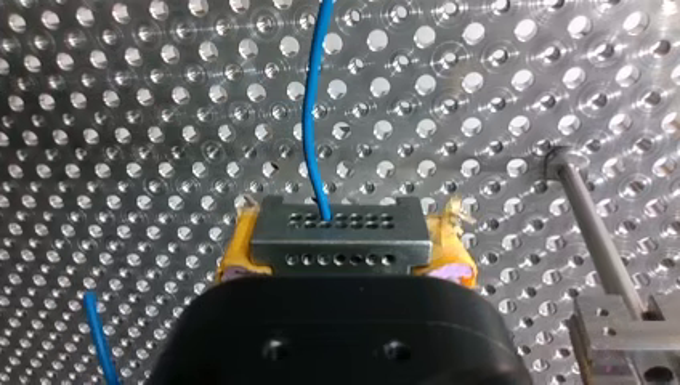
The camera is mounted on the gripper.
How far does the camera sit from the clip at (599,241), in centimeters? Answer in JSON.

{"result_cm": 15.9}

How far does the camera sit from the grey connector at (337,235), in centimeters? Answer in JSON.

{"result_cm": 11.5}

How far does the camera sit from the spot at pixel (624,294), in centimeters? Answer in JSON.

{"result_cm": 13.4}

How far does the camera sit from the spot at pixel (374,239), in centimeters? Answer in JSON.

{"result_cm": 11.3}

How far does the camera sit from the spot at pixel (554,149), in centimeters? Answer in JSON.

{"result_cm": 21.4}

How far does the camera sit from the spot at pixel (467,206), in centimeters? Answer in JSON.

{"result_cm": 23.5}

